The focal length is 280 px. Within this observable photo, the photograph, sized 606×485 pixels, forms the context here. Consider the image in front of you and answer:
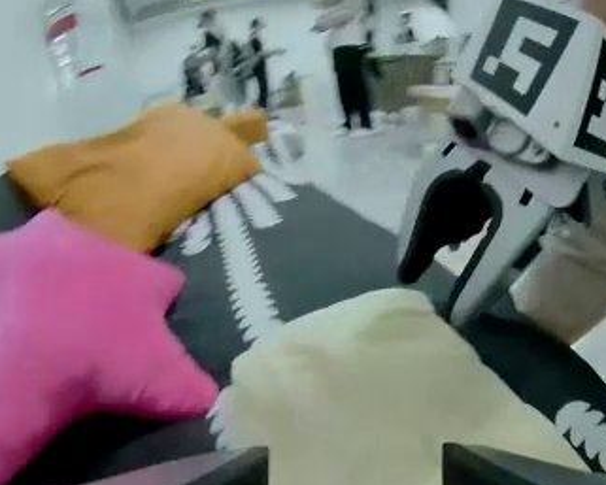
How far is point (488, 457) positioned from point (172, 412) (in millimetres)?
285

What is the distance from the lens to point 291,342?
276 mm

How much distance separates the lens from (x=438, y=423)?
17.4cm

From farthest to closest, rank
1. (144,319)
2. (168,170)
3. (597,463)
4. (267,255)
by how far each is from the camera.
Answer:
(168,170)
(267,255)
(144,319)
(597,463)

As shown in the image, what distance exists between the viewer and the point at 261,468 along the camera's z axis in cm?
6.9

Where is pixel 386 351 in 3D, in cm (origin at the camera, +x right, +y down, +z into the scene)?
(7.5, 10.0, 24.0)

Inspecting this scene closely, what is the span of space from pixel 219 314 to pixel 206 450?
178 millimetres

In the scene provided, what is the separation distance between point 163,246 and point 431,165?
528 mm

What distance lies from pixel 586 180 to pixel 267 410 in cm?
28.4

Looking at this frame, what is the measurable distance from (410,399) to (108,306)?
0.29 metres

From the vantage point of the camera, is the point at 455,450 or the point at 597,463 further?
the point at 597,463

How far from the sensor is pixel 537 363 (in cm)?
19.1

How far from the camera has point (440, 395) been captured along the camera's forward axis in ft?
0.63

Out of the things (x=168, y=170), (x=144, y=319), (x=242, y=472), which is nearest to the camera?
(x=242, y=472)

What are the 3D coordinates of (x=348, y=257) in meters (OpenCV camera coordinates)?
(0.066, 0.021, 0.418)

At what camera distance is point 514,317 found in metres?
0.24

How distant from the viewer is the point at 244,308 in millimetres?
364

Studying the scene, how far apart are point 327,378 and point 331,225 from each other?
1.041 feet

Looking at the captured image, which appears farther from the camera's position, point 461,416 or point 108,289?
point 108,289

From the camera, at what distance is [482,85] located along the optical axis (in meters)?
0.14

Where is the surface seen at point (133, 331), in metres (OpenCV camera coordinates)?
(-0.171, 0.080, 0.261)

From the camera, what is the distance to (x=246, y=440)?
8.19 inches

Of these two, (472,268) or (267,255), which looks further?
(267,255)
